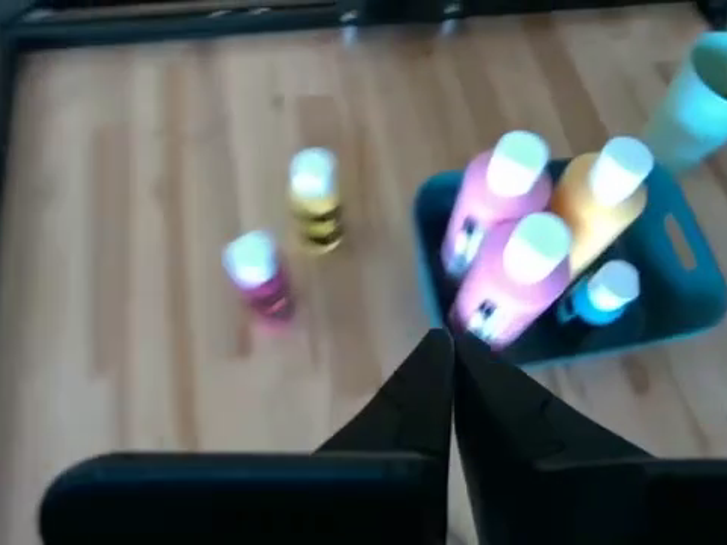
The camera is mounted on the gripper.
3D distance between the spot at pixel [91, 150] and the spot at pixel [586, 141] (millimeters) = 454
3D distance between the spot at pixel [711, 76] and the spot at pixel [514, 457] (millimeters) = 473
3D distance between the spot at pixel [488, 76] and the spot at pixel [517, 473] (millimeters) = 500
the spot at pixel [91, 150] depth (millimeters) = 448
the spot at pixel [514, 457] depth (millimeters) = 61
depth at the spot at pixel [586, 141] (millimeters) = 460
closest to lens, the spot at pixel [488, 76] or the spot at pixel [197, 253] = spot at pixel [197, 253]
